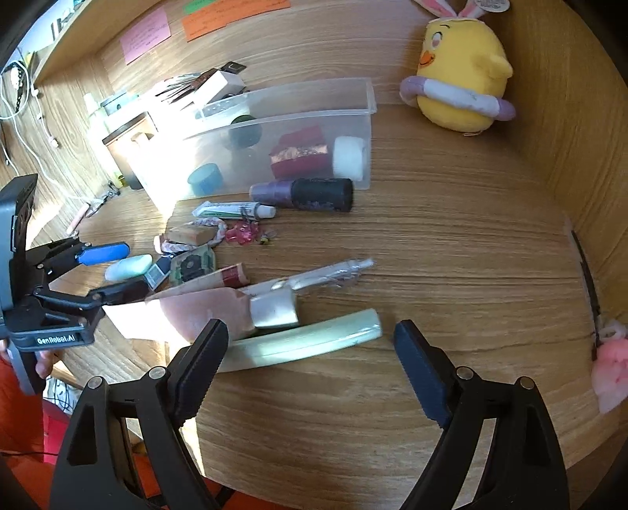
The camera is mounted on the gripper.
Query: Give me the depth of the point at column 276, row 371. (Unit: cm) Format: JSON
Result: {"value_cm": 11.9}
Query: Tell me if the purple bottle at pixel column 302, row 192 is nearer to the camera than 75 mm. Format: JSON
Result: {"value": false}
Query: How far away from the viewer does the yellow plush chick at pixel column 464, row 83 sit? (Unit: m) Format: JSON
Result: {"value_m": 0.172}
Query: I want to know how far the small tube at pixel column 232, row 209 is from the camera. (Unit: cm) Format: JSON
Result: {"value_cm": 19.6}
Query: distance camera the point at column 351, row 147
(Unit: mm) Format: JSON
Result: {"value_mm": 169}
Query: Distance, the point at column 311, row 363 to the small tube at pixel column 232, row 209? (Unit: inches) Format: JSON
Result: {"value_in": 5.5}
